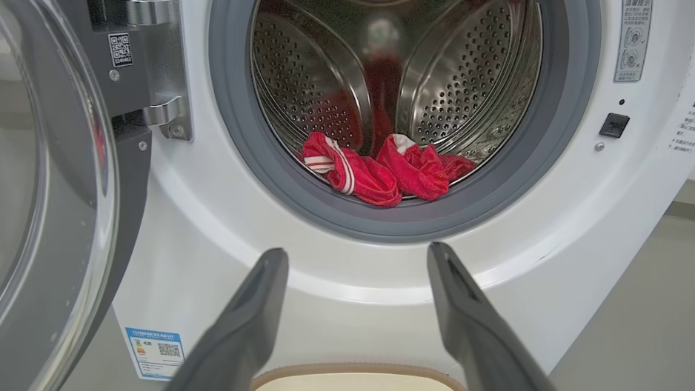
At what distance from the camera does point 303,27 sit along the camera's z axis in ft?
1.919

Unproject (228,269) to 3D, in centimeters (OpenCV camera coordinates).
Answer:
(-12.5, 7.9, 39.1)

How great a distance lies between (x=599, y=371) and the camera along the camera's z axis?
2.016ft

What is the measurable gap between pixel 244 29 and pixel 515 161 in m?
0.272

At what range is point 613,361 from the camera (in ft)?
2.081

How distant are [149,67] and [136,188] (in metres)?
0.094

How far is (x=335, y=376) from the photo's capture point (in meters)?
0.440

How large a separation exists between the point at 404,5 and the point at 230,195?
39.6 centimetres

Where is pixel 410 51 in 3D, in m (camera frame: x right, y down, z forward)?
(0.102, -0.234, 0.584)

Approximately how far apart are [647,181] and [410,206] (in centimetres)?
23.0

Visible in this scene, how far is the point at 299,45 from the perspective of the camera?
0.598 meters

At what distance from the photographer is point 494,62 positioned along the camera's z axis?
0.583m

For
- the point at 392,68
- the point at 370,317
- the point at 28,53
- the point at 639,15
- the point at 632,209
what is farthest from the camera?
the point at 392,68

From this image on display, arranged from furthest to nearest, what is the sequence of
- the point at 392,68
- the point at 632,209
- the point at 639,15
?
the point at 392,68 > the point at 632,209 > the point at 639,15

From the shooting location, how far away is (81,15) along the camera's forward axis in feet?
0.681

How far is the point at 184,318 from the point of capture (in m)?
0.434

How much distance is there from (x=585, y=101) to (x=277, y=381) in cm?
42.9

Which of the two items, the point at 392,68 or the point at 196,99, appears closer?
the point at 196,99

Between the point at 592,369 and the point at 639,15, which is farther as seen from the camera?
the point at 592,369

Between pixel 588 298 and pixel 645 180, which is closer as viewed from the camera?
pixel 645 180

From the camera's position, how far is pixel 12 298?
0.704ft

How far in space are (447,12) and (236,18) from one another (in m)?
0.383

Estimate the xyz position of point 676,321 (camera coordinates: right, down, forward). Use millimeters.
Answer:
(715, 276, 739)
